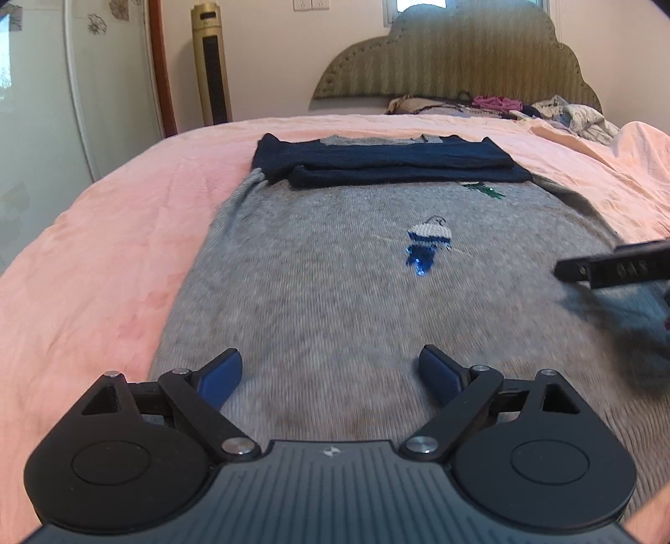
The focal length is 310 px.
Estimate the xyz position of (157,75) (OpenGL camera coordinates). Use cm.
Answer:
(-87.5, 103.8, -115.8)

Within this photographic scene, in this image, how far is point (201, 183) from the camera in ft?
1.19

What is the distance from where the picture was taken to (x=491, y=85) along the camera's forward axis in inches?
53.01

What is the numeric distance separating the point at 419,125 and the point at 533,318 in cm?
61.0

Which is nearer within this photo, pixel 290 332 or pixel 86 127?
pixel 290 332

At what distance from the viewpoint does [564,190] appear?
29.5 cm

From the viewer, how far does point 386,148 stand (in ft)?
1.31

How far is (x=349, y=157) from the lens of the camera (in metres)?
0.35

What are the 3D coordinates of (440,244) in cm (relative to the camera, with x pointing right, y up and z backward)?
(8.2, 2.7, -22.1)

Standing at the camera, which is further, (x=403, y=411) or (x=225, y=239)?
(x=225, y=239)

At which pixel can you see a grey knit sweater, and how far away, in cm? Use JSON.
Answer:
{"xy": [335, 285], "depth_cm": 18.9}

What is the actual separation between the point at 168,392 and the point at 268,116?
1.61 meters

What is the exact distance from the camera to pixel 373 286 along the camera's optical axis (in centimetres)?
18.6

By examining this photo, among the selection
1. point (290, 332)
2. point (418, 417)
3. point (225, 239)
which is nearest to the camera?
point (418, 417)

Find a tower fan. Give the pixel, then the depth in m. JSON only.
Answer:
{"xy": [211, 62], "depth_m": 1.027}

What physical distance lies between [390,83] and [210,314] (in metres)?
1.58

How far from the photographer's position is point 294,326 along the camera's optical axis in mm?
164

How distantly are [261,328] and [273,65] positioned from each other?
1.55 meters

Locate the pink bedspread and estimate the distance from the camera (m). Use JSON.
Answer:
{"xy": [104, 260], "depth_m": 0.233}

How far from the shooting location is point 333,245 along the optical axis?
22.4 cm
